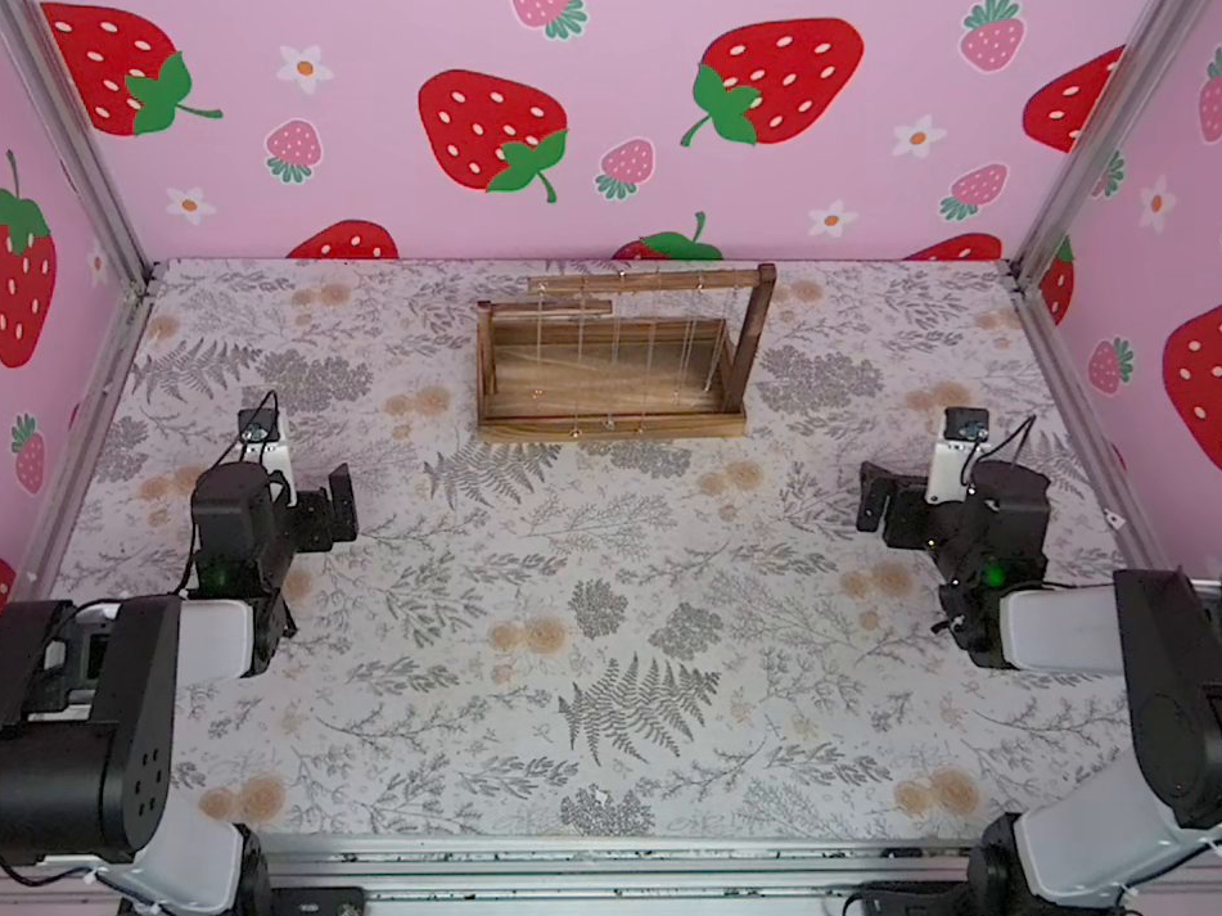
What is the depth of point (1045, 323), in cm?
124.5
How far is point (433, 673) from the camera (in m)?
0.90
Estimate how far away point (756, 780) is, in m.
0.84
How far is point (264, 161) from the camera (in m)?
1.15
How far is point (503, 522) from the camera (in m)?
1.00
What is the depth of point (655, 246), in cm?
125.3
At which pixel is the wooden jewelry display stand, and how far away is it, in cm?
(587, 356), 115.4 cm
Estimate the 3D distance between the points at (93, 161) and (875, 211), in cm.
97.4
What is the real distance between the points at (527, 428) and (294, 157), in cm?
44.3
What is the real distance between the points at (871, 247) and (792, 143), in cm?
22.0
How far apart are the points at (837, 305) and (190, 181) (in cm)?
83.2
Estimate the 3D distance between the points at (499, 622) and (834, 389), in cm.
48.7
